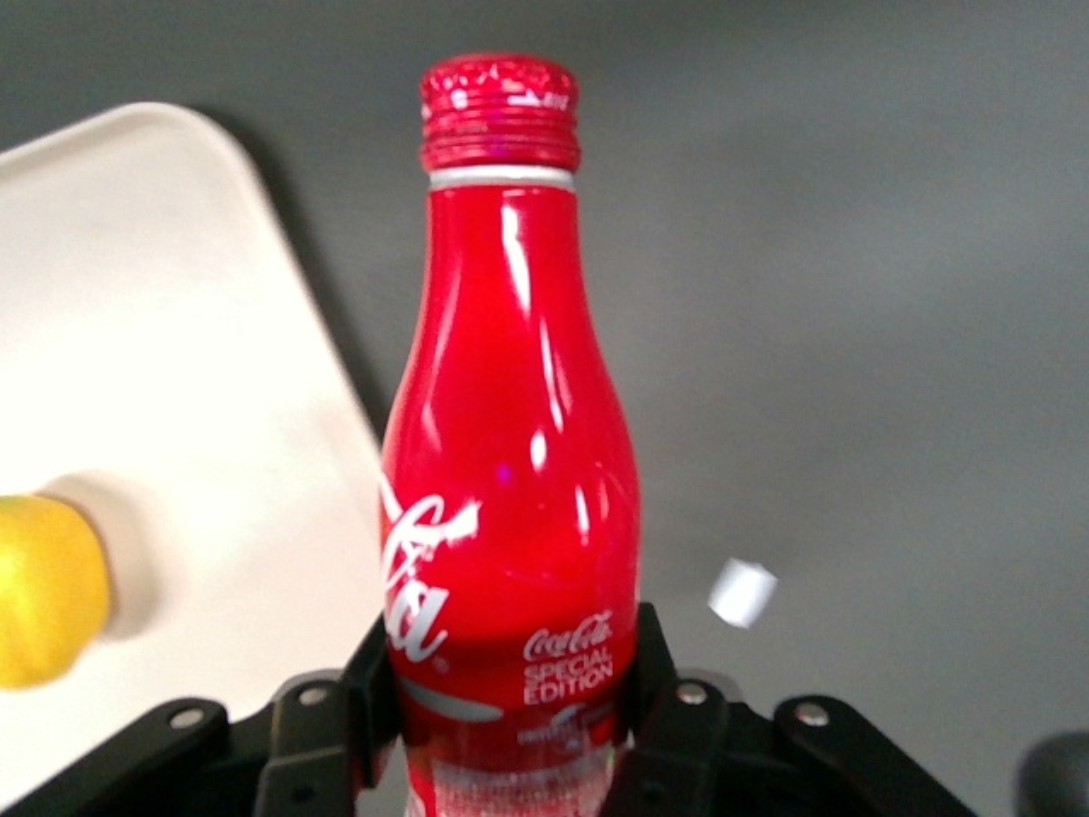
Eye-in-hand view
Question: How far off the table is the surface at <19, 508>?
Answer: 2.6 cm

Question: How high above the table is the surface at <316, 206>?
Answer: 0.0 cm

